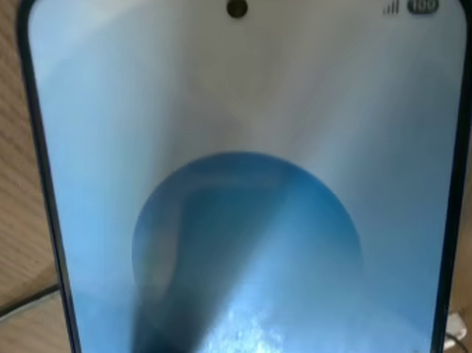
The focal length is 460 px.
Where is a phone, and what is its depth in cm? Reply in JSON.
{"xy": [252, 115], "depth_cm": 7.6}
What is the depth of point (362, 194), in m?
0.079
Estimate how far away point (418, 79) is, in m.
0.072
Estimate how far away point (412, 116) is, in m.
0.074
